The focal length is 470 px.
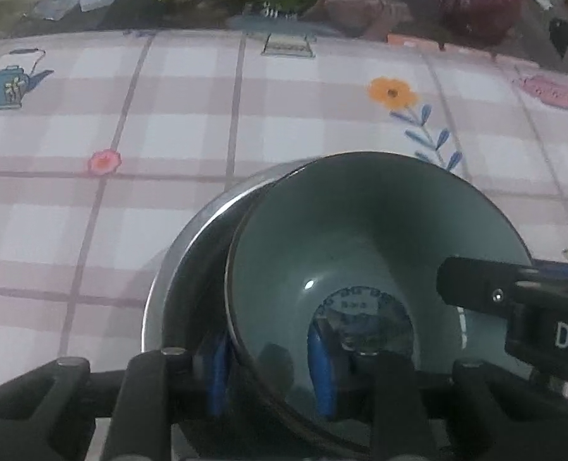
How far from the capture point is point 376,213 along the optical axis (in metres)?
0.194

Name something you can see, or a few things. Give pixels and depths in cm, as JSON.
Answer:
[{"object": "checked tablecloth", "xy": [26, 194], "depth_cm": 25.0}, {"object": "red cabbage", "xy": [479, 1], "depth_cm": 42.9}, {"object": "steel bowl", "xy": [191, 251], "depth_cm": 18.0}]

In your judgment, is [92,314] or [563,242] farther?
[563,242]

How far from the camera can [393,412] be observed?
0.250 ft

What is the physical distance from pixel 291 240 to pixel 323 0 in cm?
41.2

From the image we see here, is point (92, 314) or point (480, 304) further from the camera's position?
point (92, 314)

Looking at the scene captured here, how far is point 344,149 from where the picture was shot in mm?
287

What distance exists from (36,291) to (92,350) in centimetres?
4.6

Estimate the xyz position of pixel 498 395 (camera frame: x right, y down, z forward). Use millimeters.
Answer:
(43, 33, 83)

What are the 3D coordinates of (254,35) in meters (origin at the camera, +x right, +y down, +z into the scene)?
(-0.023, -0.158, 0.360)

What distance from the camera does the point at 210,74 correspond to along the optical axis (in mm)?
318

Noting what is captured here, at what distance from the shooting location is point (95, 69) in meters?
0.315

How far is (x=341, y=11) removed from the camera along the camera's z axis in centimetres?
48.5

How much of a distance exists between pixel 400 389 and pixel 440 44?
469mm

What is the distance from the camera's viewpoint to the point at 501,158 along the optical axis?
296mm

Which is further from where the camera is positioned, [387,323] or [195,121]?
[195,121]

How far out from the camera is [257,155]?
0.278 meters

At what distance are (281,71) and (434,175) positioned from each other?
0.569ft
